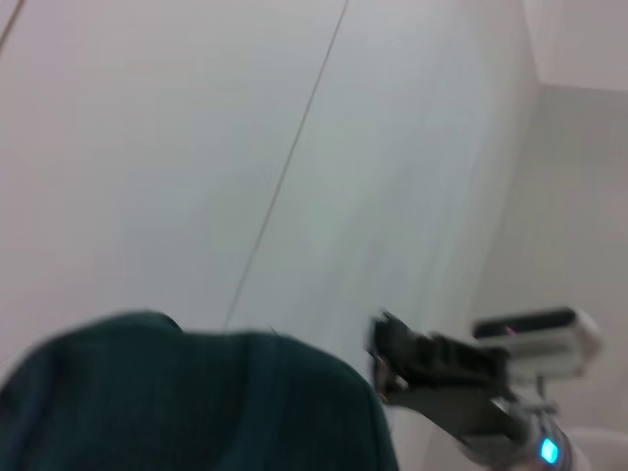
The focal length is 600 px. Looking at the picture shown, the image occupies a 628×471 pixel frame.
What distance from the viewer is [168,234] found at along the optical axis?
0.59 meters

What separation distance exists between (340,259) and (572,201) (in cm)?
91.8

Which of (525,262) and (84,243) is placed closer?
(84,243)

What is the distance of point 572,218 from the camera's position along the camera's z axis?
1547 millimetres

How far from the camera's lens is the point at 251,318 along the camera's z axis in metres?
0.75

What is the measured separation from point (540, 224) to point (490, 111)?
0.39 meters

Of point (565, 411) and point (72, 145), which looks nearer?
point (72, 145)

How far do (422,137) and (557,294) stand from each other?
2.286ft

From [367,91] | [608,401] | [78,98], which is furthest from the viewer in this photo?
[608,401]

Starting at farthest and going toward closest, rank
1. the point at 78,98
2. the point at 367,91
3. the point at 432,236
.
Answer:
1. the point at 432,236
2. the point at 367,91
3. the point at 78,98

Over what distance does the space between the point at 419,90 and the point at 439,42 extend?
0.10 m

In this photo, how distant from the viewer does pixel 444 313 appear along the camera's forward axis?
140.2 cm

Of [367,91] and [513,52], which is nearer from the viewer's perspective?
[367,91]

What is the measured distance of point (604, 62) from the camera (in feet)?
5.25

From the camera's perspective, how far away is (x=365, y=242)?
0.96m

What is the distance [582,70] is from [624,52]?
108 millimetres

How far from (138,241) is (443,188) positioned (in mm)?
779

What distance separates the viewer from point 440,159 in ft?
3.78

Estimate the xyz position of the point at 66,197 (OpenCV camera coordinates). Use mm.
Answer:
(-196, -33, 489)

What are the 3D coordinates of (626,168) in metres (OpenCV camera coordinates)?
(0.811, -0.178, 1.538)

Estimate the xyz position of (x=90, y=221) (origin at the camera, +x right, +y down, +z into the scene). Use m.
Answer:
(-0.185, -0.014, 0.514)

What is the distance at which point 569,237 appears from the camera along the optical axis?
5.042ft

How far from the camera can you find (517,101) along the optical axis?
1499 mm
